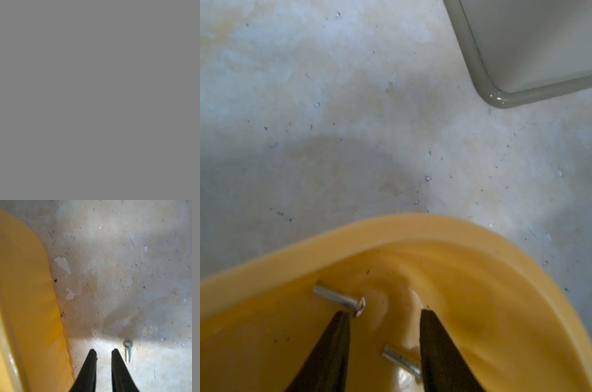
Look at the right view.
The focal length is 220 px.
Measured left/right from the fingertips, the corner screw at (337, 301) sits 2.5 centimetres left.
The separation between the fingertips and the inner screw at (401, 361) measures 2.1 centimetres.
